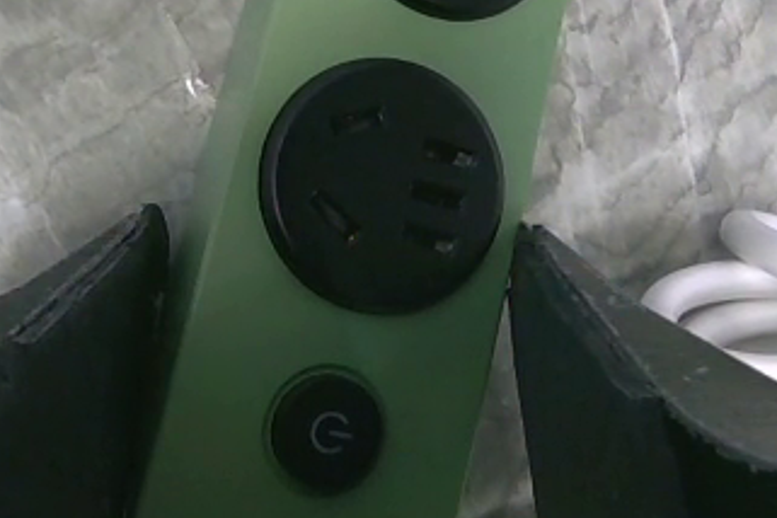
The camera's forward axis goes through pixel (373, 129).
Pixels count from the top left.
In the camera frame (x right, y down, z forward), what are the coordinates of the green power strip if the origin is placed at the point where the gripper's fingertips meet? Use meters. 0.005, -0.011, -0.022
